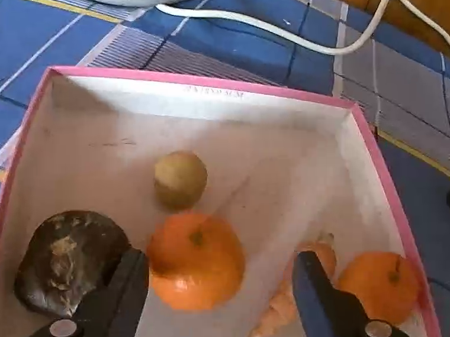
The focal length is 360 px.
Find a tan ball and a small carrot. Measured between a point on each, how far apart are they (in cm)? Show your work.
Tan ball: at (180, 170), depth ≈ 16.7 cm
Small carrot: at (282, 309), depth ≈ 14.8 cm
Gap in the image plane ≈ 7.6 cm
Depth gap = 16.7 - 14.8 = 1.9 cm
Total distance = sqrt(gap in the image plane^2 + depth gap^2) = sqrt(7.6^2 + 1.9^2) = 7.8 cm
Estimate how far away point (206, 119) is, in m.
0.219
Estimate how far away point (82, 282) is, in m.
0.120
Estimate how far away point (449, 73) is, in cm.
35.6
